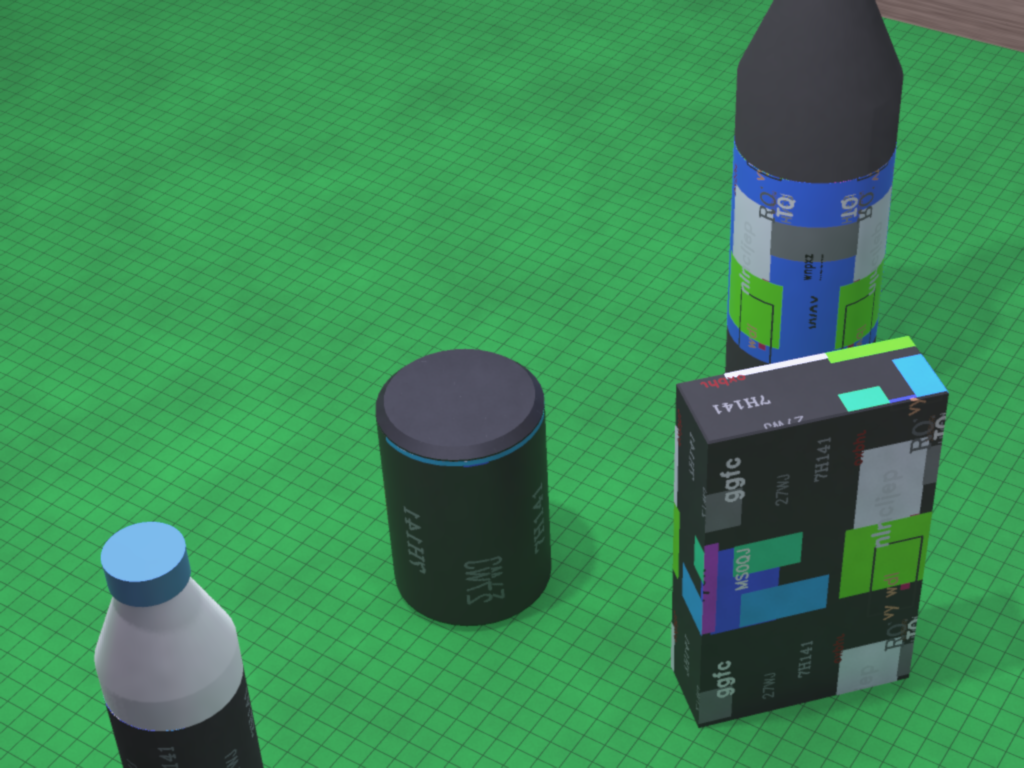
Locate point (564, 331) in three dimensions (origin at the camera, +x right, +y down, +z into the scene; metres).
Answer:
(0.029, -0.029, 1.017)

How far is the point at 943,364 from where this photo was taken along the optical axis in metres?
0.98

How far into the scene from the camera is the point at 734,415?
705 mm

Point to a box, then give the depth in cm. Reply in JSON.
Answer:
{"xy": [802, 527], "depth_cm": 73.7}

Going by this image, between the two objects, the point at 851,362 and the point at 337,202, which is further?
the point at 337,202

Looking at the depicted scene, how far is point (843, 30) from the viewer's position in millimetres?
817

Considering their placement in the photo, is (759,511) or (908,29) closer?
(759,511)

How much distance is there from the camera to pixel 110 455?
3.128ft

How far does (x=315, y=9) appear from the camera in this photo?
4.306 ft

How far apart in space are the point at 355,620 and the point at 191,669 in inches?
7.43

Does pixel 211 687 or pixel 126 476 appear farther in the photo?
pixel 126 476

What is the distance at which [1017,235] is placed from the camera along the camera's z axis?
1068mm

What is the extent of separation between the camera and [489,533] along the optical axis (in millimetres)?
810

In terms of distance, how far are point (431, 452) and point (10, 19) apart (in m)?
0.69

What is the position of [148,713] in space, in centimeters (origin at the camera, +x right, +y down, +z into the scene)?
(-13.3, 12.0, 67.8)

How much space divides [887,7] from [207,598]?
2501 millimetres

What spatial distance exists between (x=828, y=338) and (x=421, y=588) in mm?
237

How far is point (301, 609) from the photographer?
34.01 inches
